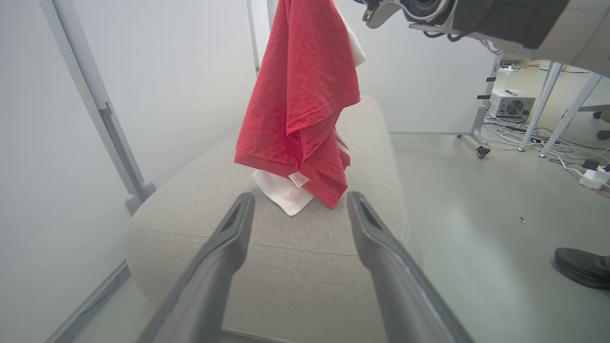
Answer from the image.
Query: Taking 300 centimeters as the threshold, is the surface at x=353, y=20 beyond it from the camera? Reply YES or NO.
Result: NO
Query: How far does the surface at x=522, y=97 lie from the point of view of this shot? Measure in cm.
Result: 181 centimeters
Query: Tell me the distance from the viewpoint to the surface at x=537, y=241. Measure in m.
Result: 0.76 meters
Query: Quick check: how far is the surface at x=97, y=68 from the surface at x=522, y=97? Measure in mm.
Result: 2643 millimeters
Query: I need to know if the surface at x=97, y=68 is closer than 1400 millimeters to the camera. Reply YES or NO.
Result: YES
